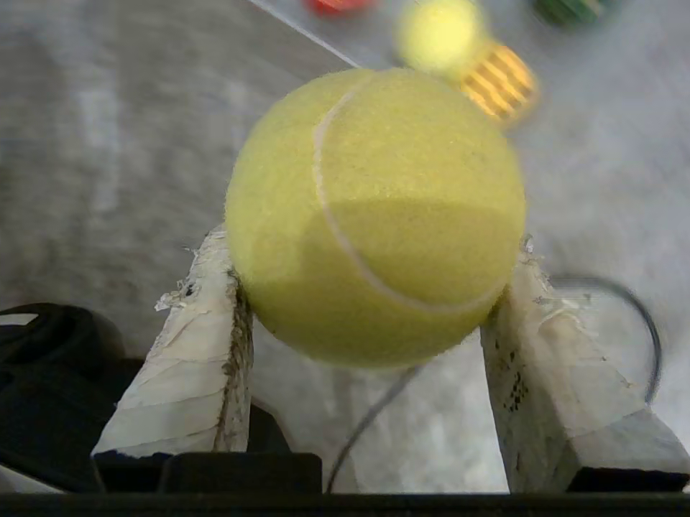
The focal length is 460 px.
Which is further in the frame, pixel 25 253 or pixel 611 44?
pixel 25 253

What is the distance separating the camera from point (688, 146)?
420 millimetres

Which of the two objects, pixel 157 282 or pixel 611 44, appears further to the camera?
pixel 157 282

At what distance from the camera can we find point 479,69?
0.353 metres

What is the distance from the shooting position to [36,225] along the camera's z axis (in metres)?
0.443

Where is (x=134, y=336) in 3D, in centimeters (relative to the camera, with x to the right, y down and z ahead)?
(-22.6, 8.3, 48.3)

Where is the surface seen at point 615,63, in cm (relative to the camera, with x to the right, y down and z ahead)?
(22.7, -16.4, 39.6)

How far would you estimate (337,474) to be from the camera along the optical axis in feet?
1.773

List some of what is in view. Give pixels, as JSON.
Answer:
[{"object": "tennis ball", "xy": [375, 215]}]

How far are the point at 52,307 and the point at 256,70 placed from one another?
0.312m

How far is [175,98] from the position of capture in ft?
1.324

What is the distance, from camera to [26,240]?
44.8 centimetres

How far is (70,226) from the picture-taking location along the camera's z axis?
0.443 metres

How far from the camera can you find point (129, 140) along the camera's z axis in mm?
416

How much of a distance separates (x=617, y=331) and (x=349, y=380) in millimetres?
280

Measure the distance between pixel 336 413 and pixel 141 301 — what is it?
0.794 feet

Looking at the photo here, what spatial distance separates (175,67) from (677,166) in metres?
0.456
